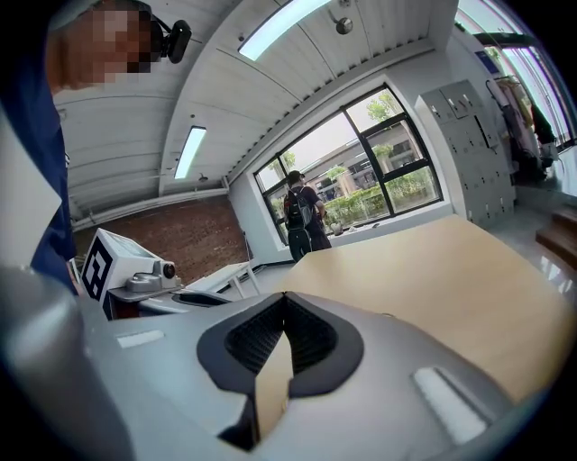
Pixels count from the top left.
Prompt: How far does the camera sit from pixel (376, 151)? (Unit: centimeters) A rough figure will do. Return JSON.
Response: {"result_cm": 184}

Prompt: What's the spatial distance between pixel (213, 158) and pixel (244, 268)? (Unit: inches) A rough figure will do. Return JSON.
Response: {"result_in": 91}

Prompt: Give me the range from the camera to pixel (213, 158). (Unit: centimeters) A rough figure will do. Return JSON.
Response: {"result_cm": 241}

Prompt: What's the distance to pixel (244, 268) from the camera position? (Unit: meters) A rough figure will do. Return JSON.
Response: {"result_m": 1.54}

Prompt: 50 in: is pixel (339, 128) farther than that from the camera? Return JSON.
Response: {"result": true}

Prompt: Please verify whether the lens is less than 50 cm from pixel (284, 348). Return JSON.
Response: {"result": true}

